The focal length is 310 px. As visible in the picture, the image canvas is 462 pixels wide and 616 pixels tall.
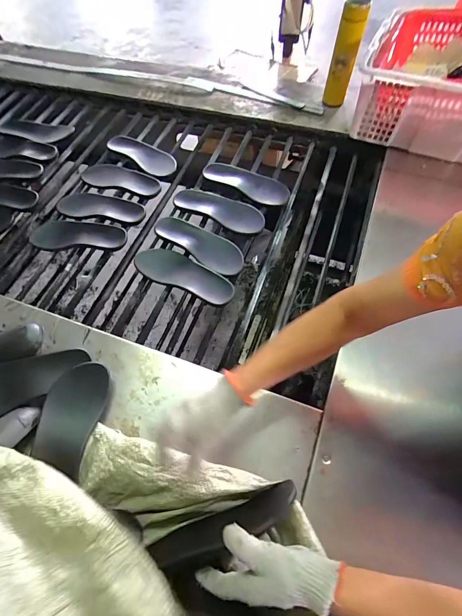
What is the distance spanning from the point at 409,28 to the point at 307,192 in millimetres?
461

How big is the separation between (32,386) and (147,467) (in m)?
0.26

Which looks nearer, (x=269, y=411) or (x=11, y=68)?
(x=269, y=411)

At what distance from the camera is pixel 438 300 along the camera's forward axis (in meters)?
0.30

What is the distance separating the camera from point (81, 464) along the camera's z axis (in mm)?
465

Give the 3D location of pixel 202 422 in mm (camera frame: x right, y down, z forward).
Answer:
(-38, 149, 381)

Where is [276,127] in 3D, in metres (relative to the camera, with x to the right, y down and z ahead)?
(0.133, -0.536, 0.961)

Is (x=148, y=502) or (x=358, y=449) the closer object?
(x=148, y=502)

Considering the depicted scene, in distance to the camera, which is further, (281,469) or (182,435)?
(281,469)

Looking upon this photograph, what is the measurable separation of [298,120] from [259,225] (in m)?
0.41

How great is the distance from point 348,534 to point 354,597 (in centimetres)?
29.1

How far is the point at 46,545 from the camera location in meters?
0.31

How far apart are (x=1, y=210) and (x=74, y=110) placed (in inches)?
20.98

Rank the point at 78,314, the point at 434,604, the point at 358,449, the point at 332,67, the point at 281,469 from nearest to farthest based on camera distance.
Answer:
1. the point at 434,604
2. the point at 281,469
3. the point at 358,449
4. the point at 332,67
5. the point at 78,314

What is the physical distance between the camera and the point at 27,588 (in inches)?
11.20

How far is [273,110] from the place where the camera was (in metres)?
0.95

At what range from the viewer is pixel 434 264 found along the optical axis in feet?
0.97

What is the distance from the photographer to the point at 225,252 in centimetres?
72.7

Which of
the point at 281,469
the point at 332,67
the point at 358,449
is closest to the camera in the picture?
the point at 281,469

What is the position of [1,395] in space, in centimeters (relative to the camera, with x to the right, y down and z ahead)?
(-39.8, 15.3, 50.0)

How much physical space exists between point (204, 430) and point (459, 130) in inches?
35.24

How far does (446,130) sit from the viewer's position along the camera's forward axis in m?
0.78

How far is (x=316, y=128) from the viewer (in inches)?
36.85
